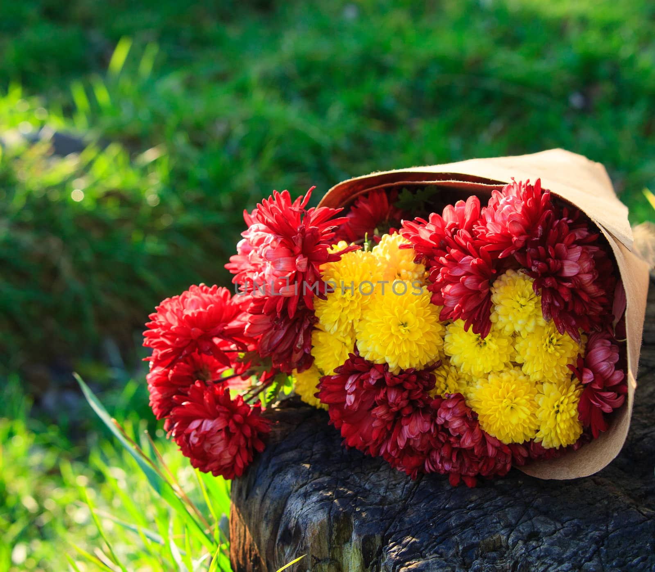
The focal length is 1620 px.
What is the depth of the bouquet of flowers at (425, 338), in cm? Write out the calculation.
Endpoints: (143, 335), (647, 306)
Actual size: about 26.7 cm
Apparent size = sqrt((647 - 143)^2 + (335 - 306)^2) = 505 px
Distance = focal length * actual size / apparent size = 1620 * 26.7 / 505 = 85.7 cm
